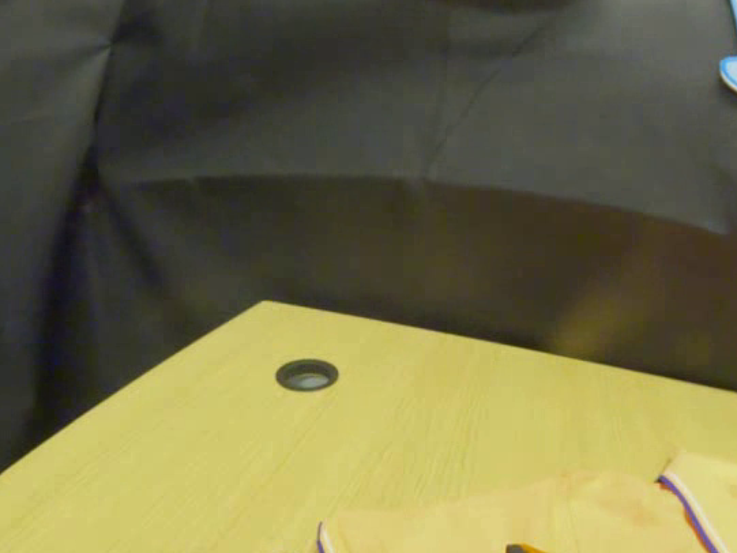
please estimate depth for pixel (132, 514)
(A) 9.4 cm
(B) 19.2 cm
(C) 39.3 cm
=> B
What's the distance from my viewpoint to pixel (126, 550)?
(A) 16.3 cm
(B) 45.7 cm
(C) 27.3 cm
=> A
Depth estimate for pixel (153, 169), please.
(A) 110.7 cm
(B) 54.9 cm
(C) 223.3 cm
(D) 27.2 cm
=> B
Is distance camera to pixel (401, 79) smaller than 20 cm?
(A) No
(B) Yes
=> A
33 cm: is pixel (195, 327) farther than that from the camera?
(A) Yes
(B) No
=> A
